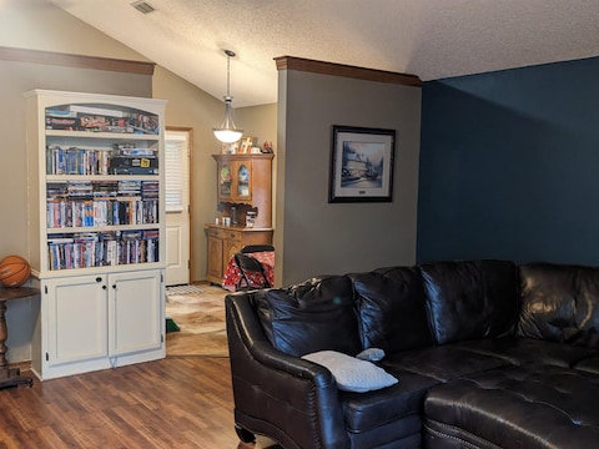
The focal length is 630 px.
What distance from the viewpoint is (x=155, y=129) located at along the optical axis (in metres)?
5.17

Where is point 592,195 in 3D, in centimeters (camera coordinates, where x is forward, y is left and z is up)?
(454, -206, 21)

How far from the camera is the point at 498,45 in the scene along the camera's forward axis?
183 inches

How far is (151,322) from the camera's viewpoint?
17.0 feet

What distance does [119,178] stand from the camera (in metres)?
5.03

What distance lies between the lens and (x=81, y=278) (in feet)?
15.7

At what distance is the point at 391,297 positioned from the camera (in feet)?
13.2

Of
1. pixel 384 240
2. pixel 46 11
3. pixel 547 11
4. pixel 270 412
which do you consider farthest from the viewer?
pixel 46 11

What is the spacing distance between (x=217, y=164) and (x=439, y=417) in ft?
20.1

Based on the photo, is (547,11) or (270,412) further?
(547,11)

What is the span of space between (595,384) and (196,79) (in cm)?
620

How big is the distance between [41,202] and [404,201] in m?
3.06

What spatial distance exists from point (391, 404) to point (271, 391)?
2.03 ft

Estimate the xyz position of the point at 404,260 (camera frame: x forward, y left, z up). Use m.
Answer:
(5.82, -0.96, -0.32)

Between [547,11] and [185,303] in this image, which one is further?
[185,303]

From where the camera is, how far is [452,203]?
5.52 metres

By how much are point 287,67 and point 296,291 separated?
190 cm

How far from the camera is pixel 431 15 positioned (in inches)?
175

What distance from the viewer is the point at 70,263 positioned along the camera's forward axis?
4.82 metres

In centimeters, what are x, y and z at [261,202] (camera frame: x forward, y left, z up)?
(812, 49, 28)

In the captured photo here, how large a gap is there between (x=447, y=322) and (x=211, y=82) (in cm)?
499

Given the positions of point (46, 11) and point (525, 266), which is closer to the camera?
point (525, 266)

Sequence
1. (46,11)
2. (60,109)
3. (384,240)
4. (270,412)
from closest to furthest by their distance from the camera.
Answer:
(270,412), (60,109), (384,240), (46,11)
